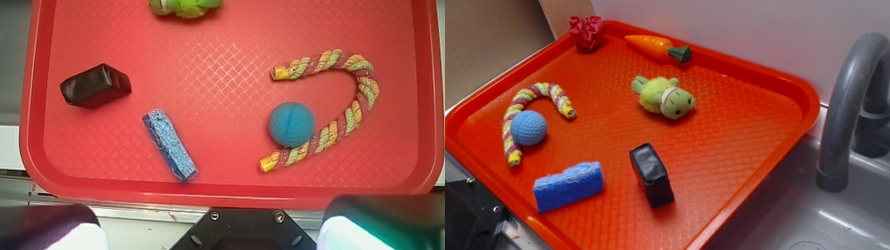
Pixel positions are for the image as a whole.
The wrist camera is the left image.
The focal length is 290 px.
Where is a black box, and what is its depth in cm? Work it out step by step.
Position in the image: (96, 86)
Endpoints: (65, 100), (126, 74)
Apparent size = √((126 - 65)² + (100 - 74)²) = 66 px
Actual size ≈ 6.0 cm
Distance = focal length × actual size / apparent size = 290 × 6.0 / 66 = 26.4 cm
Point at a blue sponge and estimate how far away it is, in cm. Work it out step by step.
Position in the image: (169, 145)
Endpoints: (151, 112), (189, 179)
Apparent size = √((189 - 151)² + (179 - 112)²) = 77 px
Actual size ≈ 7.1 cm
Distance = focal length × actual size / apparent size = 290 × 7.1 / 77 = 26.7 cm
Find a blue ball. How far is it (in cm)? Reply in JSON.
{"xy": [292, 124], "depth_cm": 26.1}
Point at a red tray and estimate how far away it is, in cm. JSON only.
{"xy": [235, 180], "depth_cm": 28.7}
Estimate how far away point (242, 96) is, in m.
0.293
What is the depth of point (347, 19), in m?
0.296
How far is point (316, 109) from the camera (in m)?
0.289
